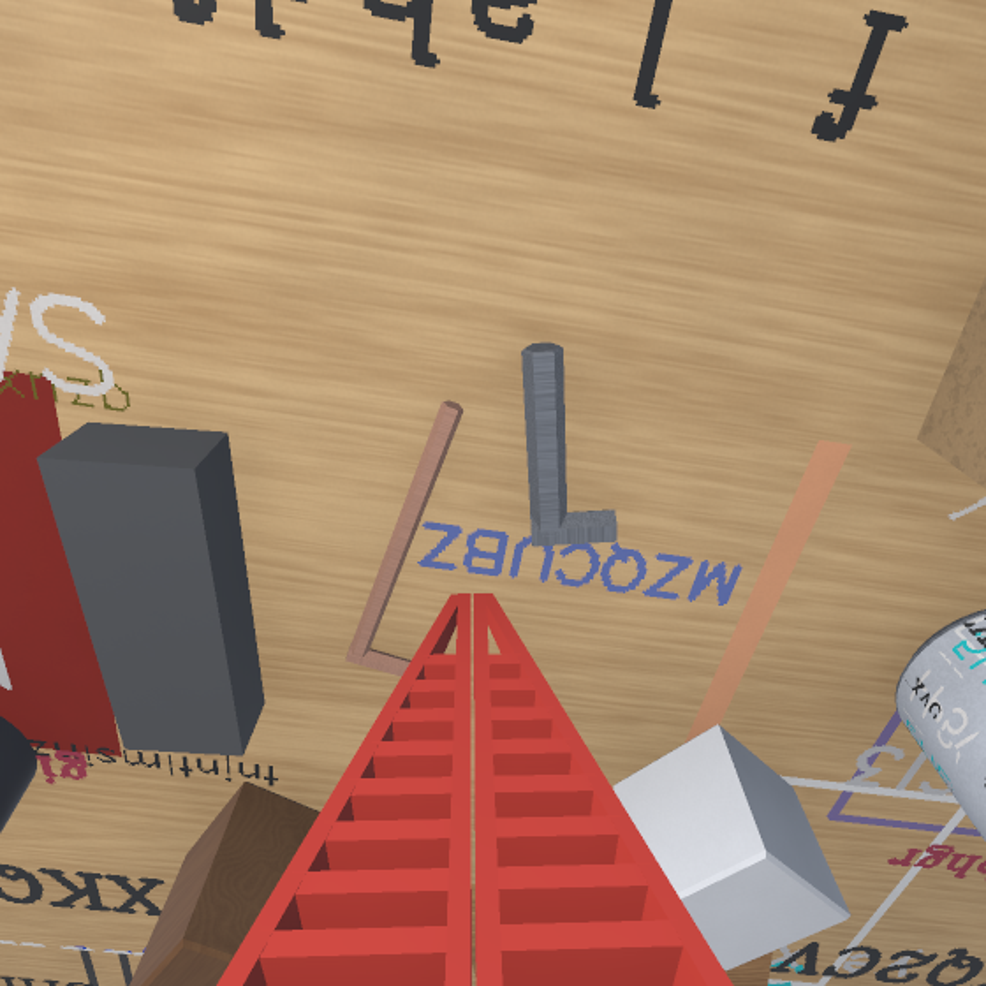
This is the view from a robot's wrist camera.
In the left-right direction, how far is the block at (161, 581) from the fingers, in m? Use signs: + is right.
-0.070
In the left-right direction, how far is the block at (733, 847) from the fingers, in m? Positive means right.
0.065
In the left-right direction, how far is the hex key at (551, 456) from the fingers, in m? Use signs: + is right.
0.018
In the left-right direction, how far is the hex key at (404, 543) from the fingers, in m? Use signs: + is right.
-0.016
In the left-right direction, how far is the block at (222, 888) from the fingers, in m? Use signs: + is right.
-0.071
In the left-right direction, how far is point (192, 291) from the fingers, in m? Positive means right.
-0.056
